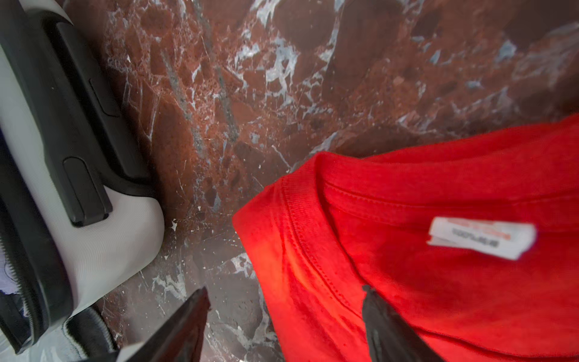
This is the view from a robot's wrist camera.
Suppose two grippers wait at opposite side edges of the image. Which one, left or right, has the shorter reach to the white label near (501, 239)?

Right

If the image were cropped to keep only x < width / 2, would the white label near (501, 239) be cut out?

Yes

